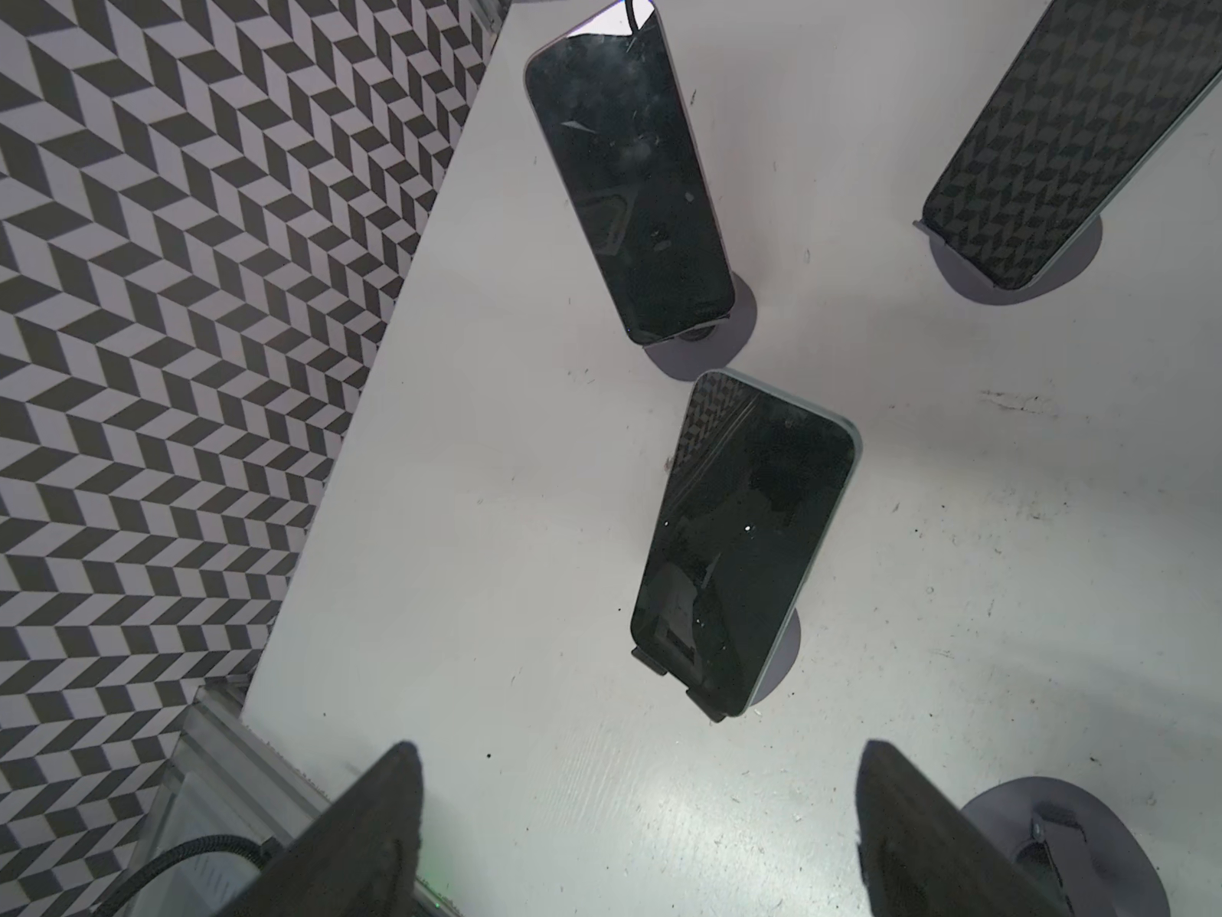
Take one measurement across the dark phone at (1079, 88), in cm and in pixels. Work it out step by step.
True size ≈ 6.7 cm
Opposite edges: (1026, 41), (1150, 153)
Size in the image = sqrt((1150 - 1026)^2 + (153 - 41)^2) = 167 px
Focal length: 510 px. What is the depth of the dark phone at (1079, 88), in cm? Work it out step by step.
Distance = focal length * true size / size in the image = 510 * 6.7 / 167 = 20.5 cm
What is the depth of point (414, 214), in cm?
54.5
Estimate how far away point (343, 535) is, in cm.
47.2
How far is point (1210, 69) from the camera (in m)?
0.191
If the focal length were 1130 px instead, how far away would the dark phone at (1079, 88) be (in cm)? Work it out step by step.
Distance = focal length * true size / size in the image = 1130 * 6.7 / 167 = 45.3 cm
